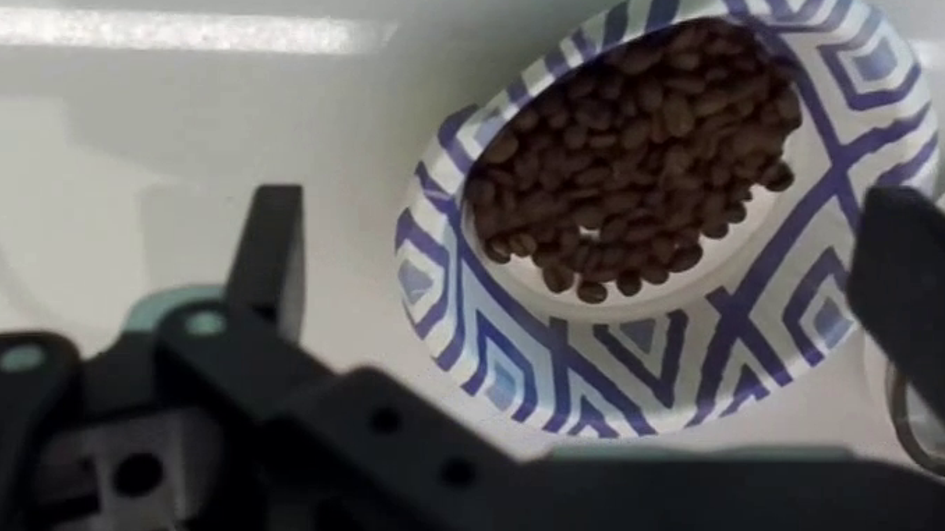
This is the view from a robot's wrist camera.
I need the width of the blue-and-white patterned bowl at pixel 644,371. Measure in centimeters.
Around 14.9 cm, I'd say.
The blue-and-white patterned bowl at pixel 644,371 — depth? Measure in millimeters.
Its depth is about 317 mm.
